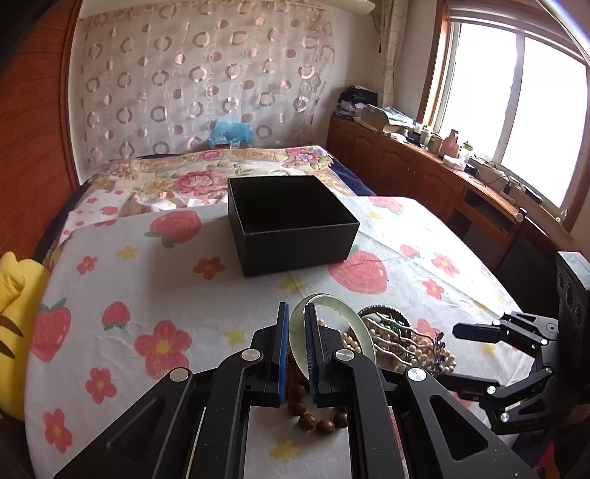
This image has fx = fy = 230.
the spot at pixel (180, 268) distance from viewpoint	23.5 centimetres.
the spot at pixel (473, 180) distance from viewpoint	108.1 centimetres.
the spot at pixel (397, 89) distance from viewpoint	171.4 centimetres.
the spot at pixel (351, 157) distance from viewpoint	197.0 centimetres.
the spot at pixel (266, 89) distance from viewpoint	173.6 centimetres.
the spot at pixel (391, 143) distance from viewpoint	151.2 centimetres.
